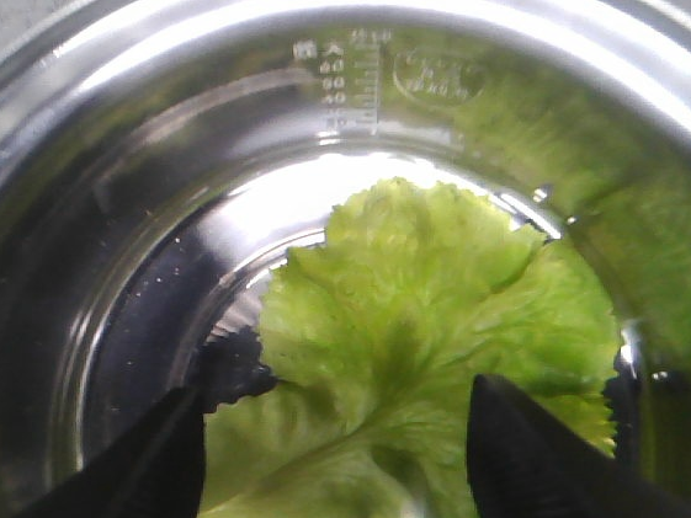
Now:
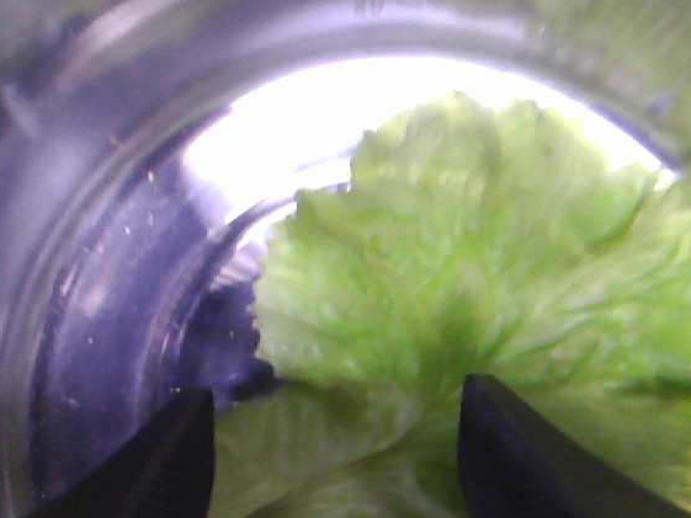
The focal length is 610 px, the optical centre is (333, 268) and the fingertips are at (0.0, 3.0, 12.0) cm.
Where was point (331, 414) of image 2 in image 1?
[311, 406]
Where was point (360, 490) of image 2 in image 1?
[331, 465]
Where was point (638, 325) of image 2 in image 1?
[526, 343]
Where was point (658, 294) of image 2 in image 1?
[536, 319]
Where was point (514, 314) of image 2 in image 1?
[440, 335]
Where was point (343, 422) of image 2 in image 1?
[318, 412]
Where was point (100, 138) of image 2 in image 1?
[138, 213]
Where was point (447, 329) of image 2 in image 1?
[394, 347]
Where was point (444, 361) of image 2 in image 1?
[391, 369]
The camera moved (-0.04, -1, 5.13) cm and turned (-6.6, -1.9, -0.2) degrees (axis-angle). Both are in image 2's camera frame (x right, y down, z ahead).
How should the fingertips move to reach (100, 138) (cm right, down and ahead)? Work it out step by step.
Same point in image 1: (138, 213)
Lens distortion: small
Corrected for the turn = (138, 213) rotated by (6.6, 1.9, 0.2) degrees = (157, 141)
Parallax in x = 157 − 100 = 57 px
Pixels from centre = 157 − 333 = -176 px
Depth = (focal length × move right − pixels from centre × move ahead) ÷ parallax = (610 × (-0.04) − (-176) × 5.13) ÷ 57 = (-24.4 − (-902.88)) ÷ 57 = 878.48 ÷ 57 = 15.4 cm
Right of the camera = (x − centre x) × depth ÷ focal length = (100 − 333) × 15.4 ÷ 610 = -5.9 cm
Down from the camera = (y − centre y) × depth ÷ focal length = (138 − 268) × 15.4 ÷ 610 = -3.3 cm
Offset = (right, down, depth) − fingertips = (-5.9, -3.3, 15.4) − (0.0, 3.0, 12.0) = (-5.9, -6.3, 3.4) cm
Would the fingertips close on that exact spot? no
